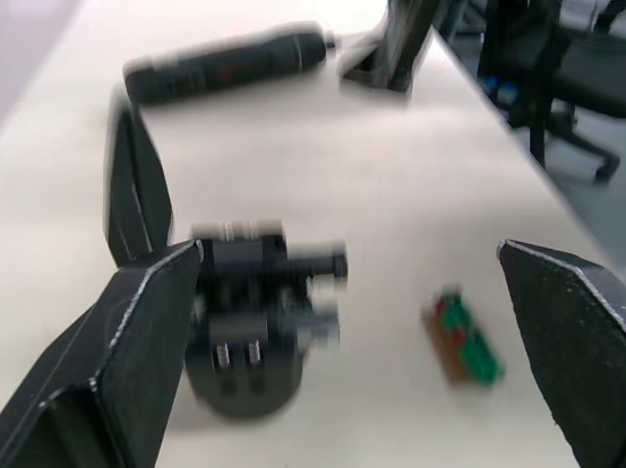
For this image, determine the depth of the spot at <223, 381>.
A: 0.157 meters B: 0.247 meters

A: 0.157 meters

How far away does the spot at <533, 337> sit from the point where this was shot?
A: 0.145 meters B: 0.087 meters C: 0.031 meters D: 0.052 meters

B: 0.087 meters

I'm trying to tell which is farther from the camera, the spot at <133, 390> or the spot at <462, 392>.
A: the spot at <462, 392> B: the spot at <133, 390>

A: the spot at <462, 392>

Estimate the distance from the camera to the spot at <96, 327>.
A: 0.023 meters B: 0.013 meters C: 0.038 meters D: 0.065 meters

D: 0.065 meters

What distance is the spot at <280, 294> from the camera at?
A: 0.057 meters B: 0.097 meters C: 0.285 meters D: 0.166 meters

D: 0.166 meters

What's the camera's distance to the spot at <465, 360>?
A: 0.204 meters B: 0.377 meters

A: 0.204 meters

Please give distance of the spot at <280, 294> from the spot at <462, 392>.
A: 0.060 meters B: 0.098 meters

B: 0.098 meters

